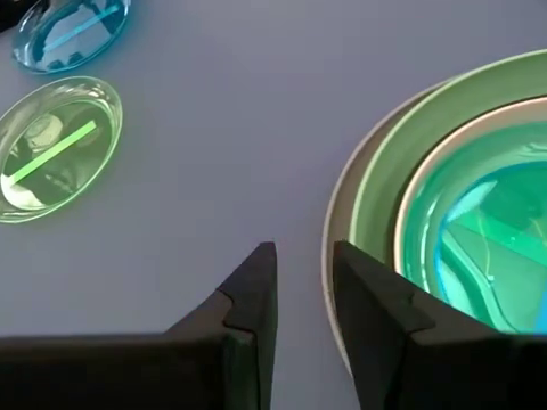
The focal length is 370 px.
<question>The surface at (143, 275) to the surface at (268, 310), how far (centimetres)?</question>
<answer>The distance of the surface at (143, 275) from the surface at (268, 310) is about 21.4 centimetres.</answer>
<question>From the camera's point of view, is the surface at (129, 202) or the surface at (309, 261) farther away?</question>
<answer>Of the surface at (309, 261) and the surface at (129, 202), the camera is farther from the surface at (129, 202).</answer>
<question>For the surface at (503, 302) and the surface at (107, 298), which is farther from the camera?</question>
<answer>Looking at the surface at (503, 302) and the surface at (107, 298), the one further back is the surface at (107, 298).</answer>
<question>How far does the camera sit from the surface at (268, 310) (centimetres)?</question>
<answer>By my estimate, the surface at (268, 310) is 7.6 centimetres from the camera.</answer>
<question>The surface at (143, 275) is how far from the camera (centimetres)?</question>
<answer>Relative to the camera, the surface at (143, 275) sits at a depth of 26.6 centimetres.</answer>
<question>How far back from the lens is the surface at (368, 152) (centimetres)?</question>
<answer>The surface at (368, 152) has a depth from the camera of 24.9 centimetres.</answer>
